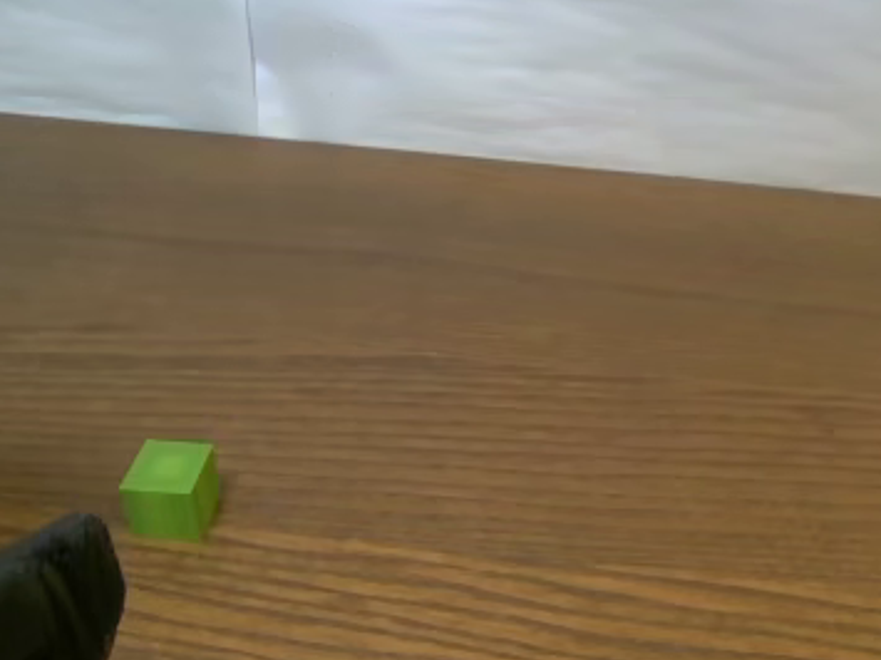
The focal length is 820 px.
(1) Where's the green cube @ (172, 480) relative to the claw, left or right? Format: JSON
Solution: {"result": "left"}
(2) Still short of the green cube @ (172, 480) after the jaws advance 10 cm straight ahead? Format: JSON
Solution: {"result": true}
